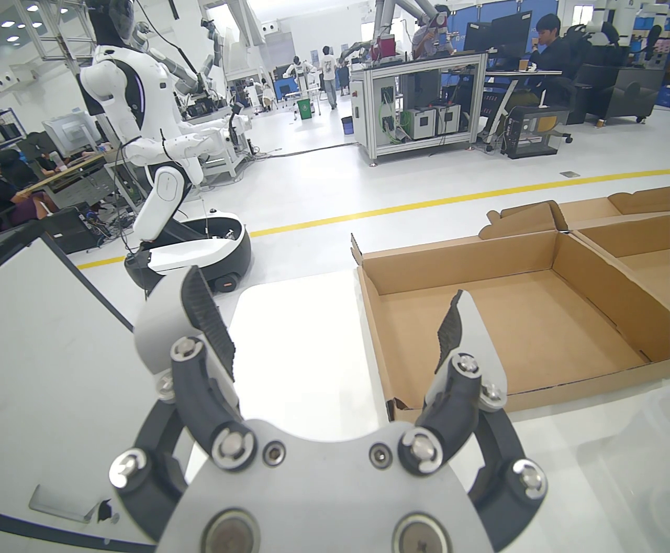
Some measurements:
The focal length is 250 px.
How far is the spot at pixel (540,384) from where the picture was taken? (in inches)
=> Depth: 10.4 in.
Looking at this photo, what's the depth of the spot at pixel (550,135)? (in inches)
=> Depth: 91.6 in.
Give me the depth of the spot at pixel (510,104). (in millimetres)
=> It's roughly 2502 mm from the lens.
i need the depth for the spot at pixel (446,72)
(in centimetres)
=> I'd estimate 279.8 cm.
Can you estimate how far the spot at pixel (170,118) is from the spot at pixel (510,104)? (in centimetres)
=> I get 321.6 cm.
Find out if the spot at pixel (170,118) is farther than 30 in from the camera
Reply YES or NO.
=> YES.
